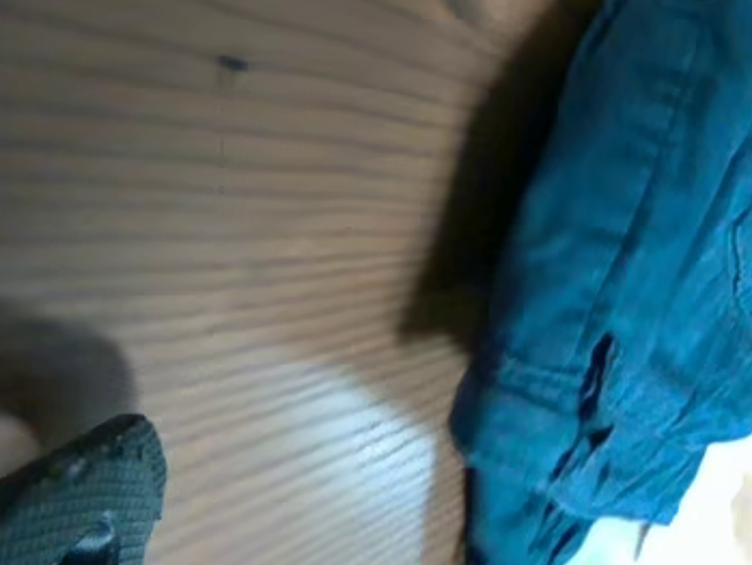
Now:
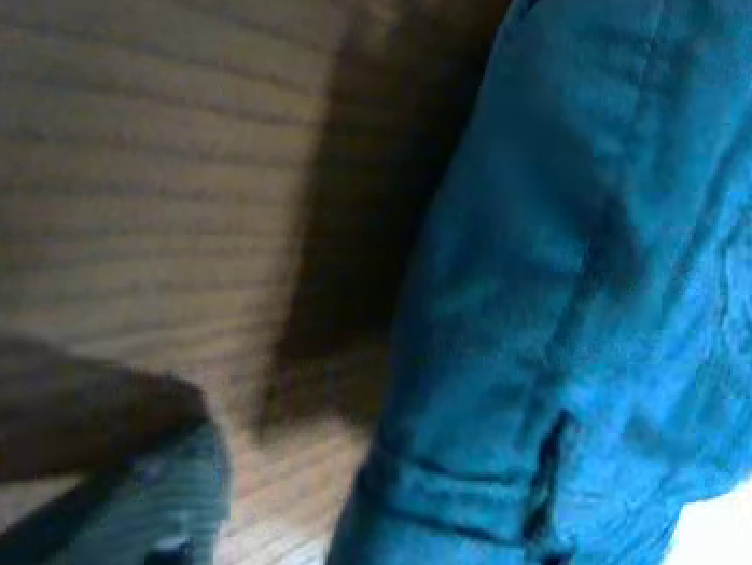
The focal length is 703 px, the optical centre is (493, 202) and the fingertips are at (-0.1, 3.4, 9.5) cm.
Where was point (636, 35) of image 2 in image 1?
[673, 70]
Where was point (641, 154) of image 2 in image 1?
[671, 155]
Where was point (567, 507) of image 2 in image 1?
[607, 406]
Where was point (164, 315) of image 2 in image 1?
[344, 251]
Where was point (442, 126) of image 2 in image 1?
[535, 132]
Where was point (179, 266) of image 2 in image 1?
[362, 219]
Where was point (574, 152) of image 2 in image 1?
[625, 153]
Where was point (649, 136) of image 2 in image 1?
[678, 143]
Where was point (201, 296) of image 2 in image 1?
[369, 240]
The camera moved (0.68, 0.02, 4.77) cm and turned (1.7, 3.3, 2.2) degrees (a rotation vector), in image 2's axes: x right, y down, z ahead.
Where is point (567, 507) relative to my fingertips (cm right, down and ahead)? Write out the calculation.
In image 1: (607, 406)
Lens distortion: small
With the camera's turn undone = (607, 406) rotated by (-1.7, -3.3, -2.2) degrees = (575, 423)
Shift in y = 423 − 507 = -84 px
Pixels from centre = 423 − 202 = 221 px
Depth = (focal length × move down − pixels from centre × move ahead) / shift = (703 × 0.02 − 221 × 4.77) / (-84) = (14.06 − 1054.17) / (-84) = -1040.11 / (-84) = 12.4 cm
Right of the camera = (x − centre x) × depth / focal length = (567 − 493) × 12.4 / 703 = 1.3 cm
Down from the camera = (y − centre y) × depth / focal length = (507 − 202) × 12.4 / 703 = 5.4 cm
Offset = (right, down, depth) − fingertips = (1.3, 5.4, 12.4) − (-0.1, 3.4, 9.5) = (1.4, 2.0, 2.9) cm
Between the fingers? no
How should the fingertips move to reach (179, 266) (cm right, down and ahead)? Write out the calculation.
In image 1: (362, 219)
Lens distortion: small
With the camera's turn undone = (362, 219) rotated by (-1.7, -3.3, -2.2) degrees = (321, 246)
Shift in x = 321 − 179 = 142 px
Pixels from centre = 321 − 493 = -172 px
Depth = (focal length × move right − pixels from centre × move ahead) / shift = (703 × 0.68 − (-172) × 4.77) / 142 = (478.04 − (-820.44)) / 142 = 1298.48 / 142 = 9.1 cm
Right of the camera = (x − centre x) × depth / focal length = (179 − 493) × 9.1 / 703 = -4.1 cm
Down from the camera = (y − centre y) × depth / focal length = (266 − 202) × 9.1 / 703 = 0.8 cm
Offset = (right, down, depth) − fingertips = (-4.1, 0.8, 9.1) − (-0.1, 3.4, 9.5) = (-4.0, -2.6, -0.4) cm
Between the fingers? no
